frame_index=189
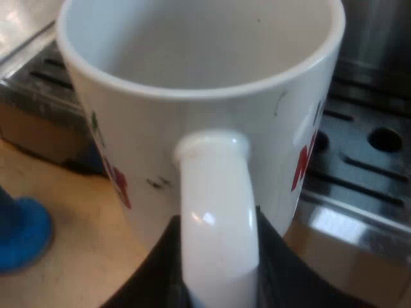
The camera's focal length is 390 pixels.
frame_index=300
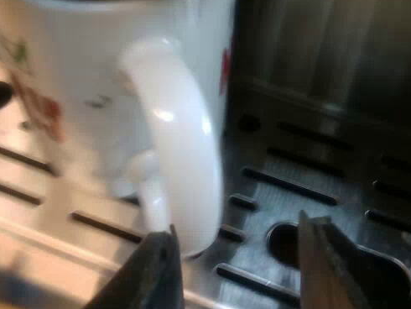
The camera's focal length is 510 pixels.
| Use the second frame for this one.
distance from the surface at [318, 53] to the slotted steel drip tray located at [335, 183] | 2.3 in |
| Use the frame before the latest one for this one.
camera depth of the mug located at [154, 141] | 4.2 in |
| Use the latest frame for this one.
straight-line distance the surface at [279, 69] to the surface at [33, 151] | 4.5 in |
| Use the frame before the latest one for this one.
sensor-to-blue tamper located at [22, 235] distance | 9.8 in |
